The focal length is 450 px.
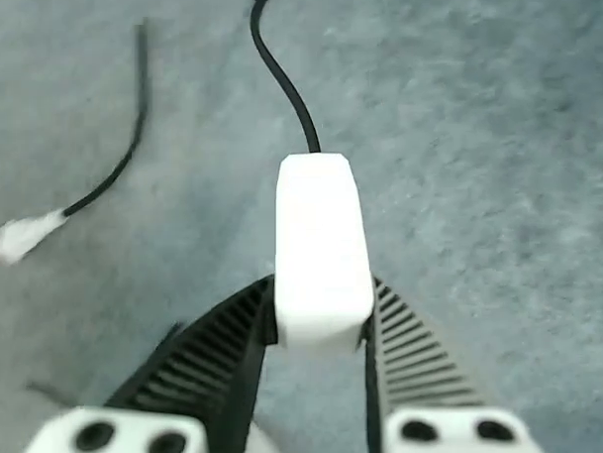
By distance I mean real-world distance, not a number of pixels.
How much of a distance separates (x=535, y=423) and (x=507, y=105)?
0.558 feet

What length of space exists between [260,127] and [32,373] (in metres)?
0.23

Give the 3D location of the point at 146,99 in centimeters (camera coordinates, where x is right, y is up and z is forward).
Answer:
(-8.0, 6.5, 23.2)

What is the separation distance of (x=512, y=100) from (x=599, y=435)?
18.4cm

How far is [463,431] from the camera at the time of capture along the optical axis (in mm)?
73

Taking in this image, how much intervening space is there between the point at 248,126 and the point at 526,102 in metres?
0.13

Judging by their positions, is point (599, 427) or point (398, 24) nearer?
point (398, 24)

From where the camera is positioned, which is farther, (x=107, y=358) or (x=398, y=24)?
(x=107, y=358)

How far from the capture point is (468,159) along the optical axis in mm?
209

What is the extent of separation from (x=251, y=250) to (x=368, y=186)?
7.3cm

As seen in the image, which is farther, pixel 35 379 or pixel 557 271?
pixel 35 379

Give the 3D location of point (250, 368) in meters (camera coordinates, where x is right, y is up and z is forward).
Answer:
(-0.012, -0.032, 0.103)

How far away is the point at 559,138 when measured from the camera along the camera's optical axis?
0.653 feet

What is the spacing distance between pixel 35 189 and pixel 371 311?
0.760ft

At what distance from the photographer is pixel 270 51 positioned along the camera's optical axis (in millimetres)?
212

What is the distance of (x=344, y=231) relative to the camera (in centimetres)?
12.3

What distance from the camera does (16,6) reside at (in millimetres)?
232

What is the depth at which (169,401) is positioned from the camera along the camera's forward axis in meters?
0.09

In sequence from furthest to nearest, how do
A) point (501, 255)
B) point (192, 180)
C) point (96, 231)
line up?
point (96, 231) → point (192, 180) → point (501, 255)

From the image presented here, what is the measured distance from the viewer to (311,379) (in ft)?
0.86

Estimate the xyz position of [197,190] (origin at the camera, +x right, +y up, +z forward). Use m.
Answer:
(-0.056, 0.019, 0.241)

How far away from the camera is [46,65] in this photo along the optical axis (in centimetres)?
23.8

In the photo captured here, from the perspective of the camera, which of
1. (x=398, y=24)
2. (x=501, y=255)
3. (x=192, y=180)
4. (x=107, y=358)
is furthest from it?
(x=107, y=358)
